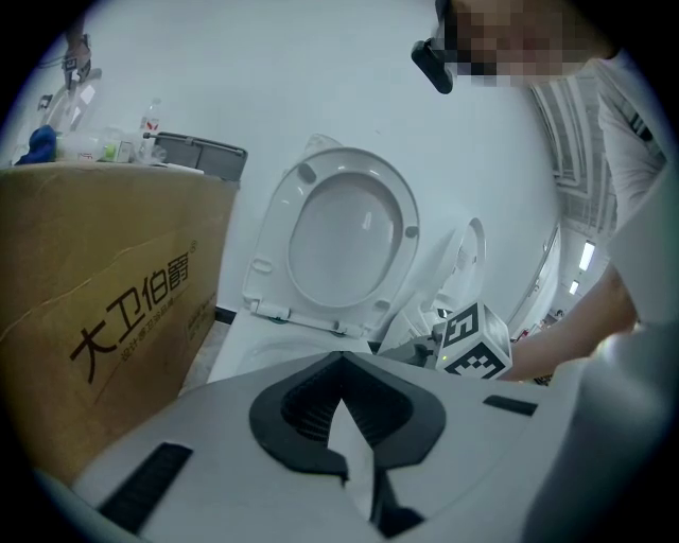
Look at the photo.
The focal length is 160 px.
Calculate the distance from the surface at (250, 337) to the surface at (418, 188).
That's roughly 81.0 cm.
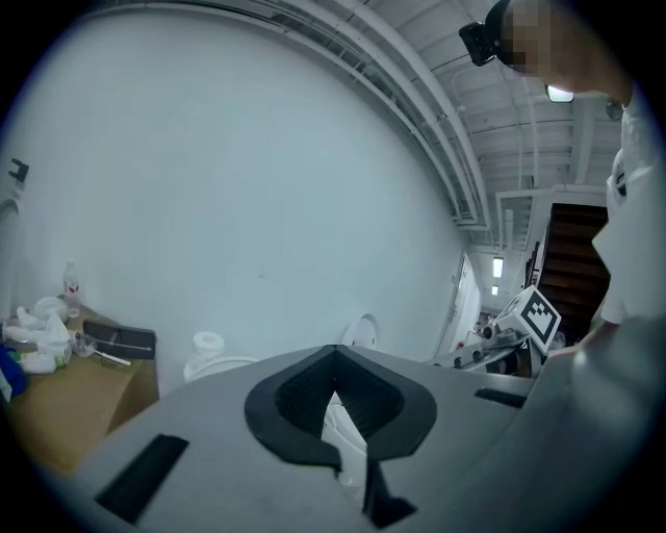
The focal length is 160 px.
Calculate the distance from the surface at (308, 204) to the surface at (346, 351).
That's roughly 77.4 cm.
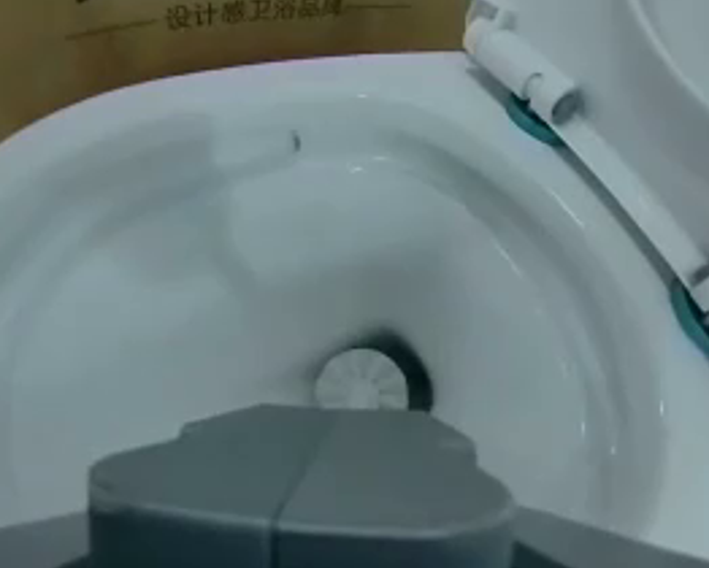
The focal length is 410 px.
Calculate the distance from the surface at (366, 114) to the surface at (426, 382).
That's roughly 22.0 cm.
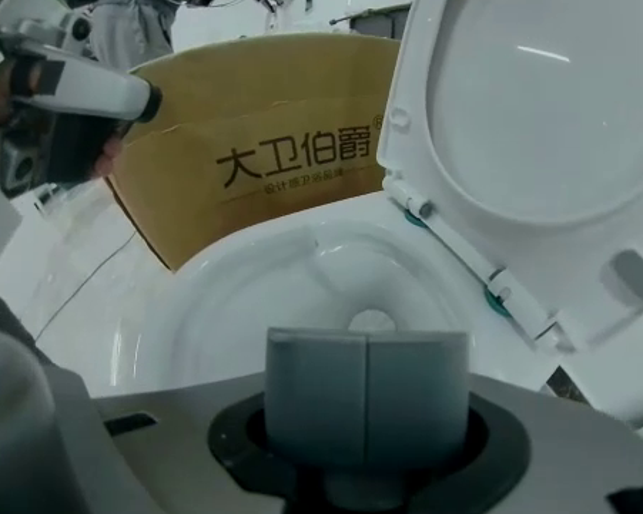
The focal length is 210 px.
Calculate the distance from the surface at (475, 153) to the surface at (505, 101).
That's roughly 5.9 cm.
